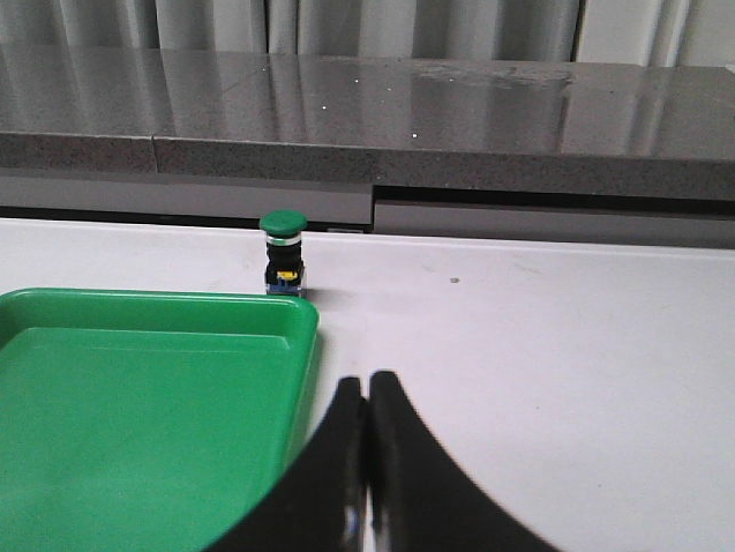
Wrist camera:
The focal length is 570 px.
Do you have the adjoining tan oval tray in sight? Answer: No.
What's the camera depth reading for pixel (254, 166)? Reply in plain English. Answer: 0.577m.
Point to the green tray. Answer: (136, 392)
